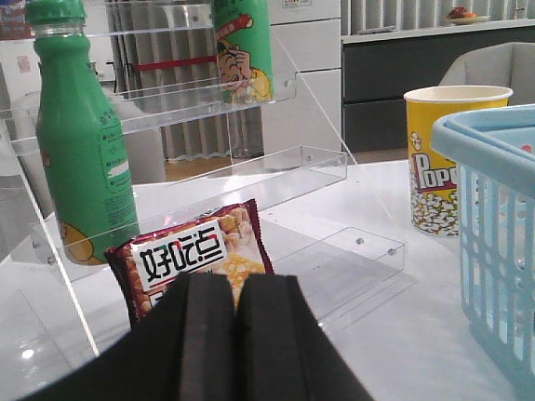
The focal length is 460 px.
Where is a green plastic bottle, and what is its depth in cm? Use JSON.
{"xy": [84, 140], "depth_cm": 34.7}
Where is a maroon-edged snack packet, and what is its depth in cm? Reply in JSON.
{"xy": [193, 260], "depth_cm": 37.1}
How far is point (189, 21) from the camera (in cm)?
56.8
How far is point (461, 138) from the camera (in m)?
0.33
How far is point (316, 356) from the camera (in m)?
0.08
